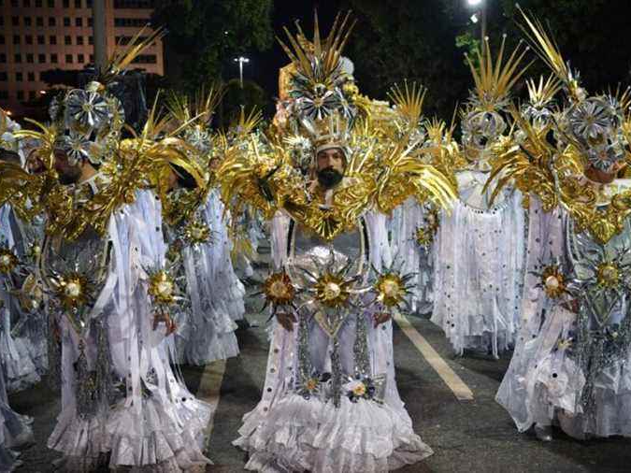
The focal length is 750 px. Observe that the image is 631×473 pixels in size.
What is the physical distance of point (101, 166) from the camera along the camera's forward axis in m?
5.00

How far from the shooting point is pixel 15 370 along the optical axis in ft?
23.9

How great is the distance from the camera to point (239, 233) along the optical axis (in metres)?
5.69

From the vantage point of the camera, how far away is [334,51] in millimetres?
4926

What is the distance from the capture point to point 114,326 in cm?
501

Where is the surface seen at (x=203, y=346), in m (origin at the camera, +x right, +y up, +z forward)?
(-1.21, -1.19, 8.12)

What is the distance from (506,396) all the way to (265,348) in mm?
3509

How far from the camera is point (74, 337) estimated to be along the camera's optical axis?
4.98 metres

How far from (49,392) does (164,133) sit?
9.44 feet

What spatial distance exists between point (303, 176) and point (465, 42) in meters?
20.3

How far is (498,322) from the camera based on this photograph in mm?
8204

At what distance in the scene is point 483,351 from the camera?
8.24m

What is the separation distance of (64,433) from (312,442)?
1640mm

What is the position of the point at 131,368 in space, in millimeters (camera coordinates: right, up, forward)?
(-1215, -873, 4964)

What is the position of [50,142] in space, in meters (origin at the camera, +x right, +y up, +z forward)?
(-1.78, 0.63, 5.05)

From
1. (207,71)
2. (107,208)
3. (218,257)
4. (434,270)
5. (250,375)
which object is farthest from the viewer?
(207,71)

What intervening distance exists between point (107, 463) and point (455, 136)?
27115 millimetres

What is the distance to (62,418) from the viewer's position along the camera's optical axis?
4995 mm

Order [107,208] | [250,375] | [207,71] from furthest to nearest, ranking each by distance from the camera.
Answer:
1. [207,71]
2. [250,375]
3. [107,208]

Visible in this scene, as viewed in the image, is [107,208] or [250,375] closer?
[107,208]

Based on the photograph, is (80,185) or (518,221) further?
(518,221)

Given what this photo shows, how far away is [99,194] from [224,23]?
22643 mm
